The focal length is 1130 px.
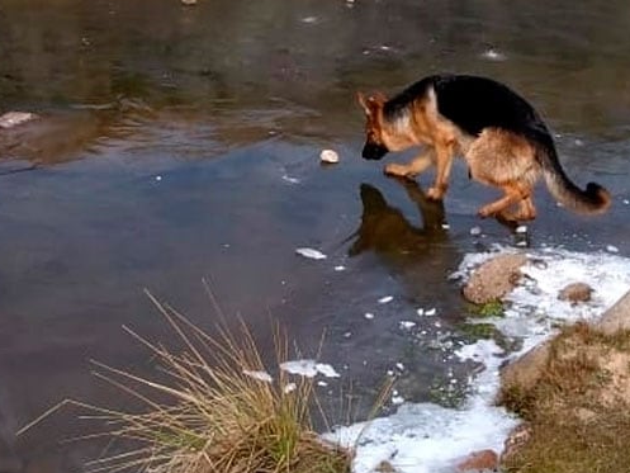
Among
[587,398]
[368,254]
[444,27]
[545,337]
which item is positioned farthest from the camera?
[444,27]

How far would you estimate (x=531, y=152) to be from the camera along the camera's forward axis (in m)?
6.86

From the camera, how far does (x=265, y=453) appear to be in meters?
3.97

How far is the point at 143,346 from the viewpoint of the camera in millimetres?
5391

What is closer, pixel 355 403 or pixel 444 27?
pixel 355 403

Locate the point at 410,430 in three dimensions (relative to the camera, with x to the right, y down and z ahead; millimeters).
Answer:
(388, 792, 4611)

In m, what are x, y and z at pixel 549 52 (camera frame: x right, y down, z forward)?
(2.27, -1.78, 10.85)

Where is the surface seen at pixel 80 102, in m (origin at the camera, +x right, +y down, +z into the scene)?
(-1.81, -1.04, 8.84)

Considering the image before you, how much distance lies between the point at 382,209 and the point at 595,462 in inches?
139

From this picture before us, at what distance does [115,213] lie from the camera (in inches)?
270

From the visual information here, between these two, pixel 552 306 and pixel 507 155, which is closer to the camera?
pixel 552 306

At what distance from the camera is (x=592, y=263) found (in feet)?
20.4

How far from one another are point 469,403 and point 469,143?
106 inches

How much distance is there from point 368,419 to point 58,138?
13.7 ft

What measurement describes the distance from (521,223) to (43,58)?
4851 millimetres

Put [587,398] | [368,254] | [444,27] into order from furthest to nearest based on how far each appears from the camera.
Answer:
1. [444,27]
2. [368,254]
3. [587,398]

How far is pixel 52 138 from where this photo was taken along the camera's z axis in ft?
26.3

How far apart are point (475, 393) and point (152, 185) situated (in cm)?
310

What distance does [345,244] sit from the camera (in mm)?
6676

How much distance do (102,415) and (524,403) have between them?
177 centimetres

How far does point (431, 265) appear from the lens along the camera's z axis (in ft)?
21.2

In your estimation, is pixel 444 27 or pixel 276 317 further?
pixel 444 27

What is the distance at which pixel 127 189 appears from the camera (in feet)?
23.7
